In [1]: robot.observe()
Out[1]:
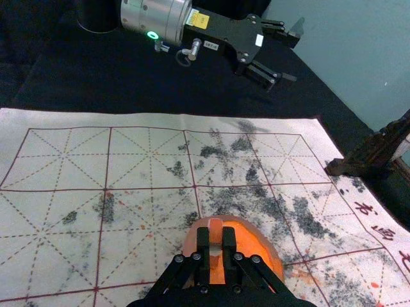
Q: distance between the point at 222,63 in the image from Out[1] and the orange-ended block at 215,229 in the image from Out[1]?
45.9 cm.
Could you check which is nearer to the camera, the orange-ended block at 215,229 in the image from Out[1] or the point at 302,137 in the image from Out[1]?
The orange-ended block at 215,229 in the image from Out[1].
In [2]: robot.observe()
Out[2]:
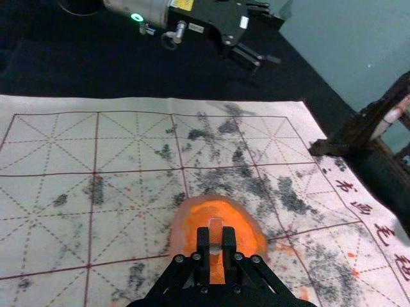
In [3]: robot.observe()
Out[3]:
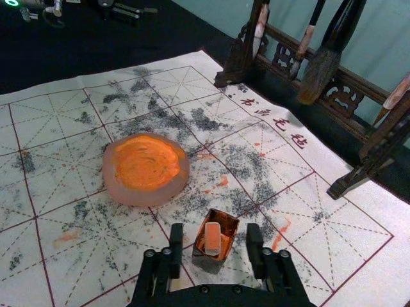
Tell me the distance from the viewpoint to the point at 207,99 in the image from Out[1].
43.4 cm.
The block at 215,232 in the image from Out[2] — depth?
15.4 cm.
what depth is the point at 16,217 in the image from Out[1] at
23.2 cm.
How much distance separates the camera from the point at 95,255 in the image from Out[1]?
22.2 cm.
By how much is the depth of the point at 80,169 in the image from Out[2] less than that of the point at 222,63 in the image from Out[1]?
26.8 cm.
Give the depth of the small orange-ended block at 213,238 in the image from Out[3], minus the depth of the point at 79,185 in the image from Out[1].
-9.9 cm.
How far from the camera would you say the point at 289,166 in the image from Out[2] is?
34.5 cm.
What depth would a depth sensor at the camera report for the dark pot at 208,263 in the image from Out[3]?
22.3 cm.
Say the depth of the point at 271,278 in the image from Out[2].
12.0 cm.
